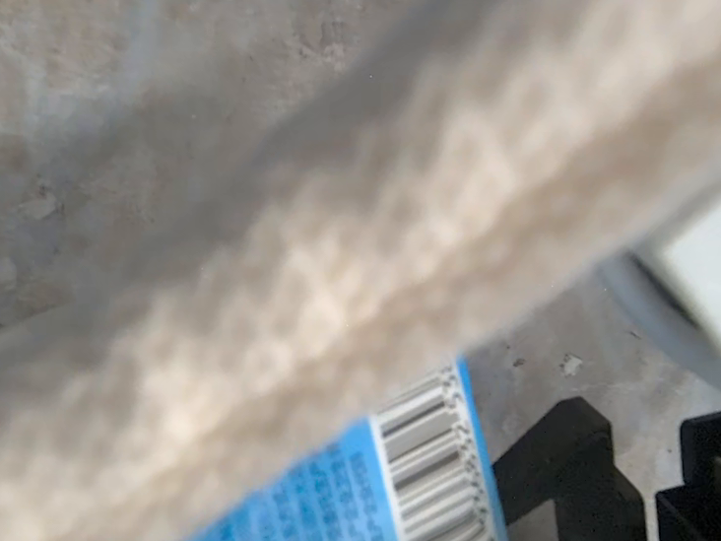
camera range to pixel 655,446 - 24 cm
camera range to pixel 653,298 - 10 cm
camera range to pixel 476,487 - 11 cm
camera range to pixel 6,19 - 13 cm
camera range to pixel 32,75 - 14 cm
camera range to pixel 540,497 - 17 cm
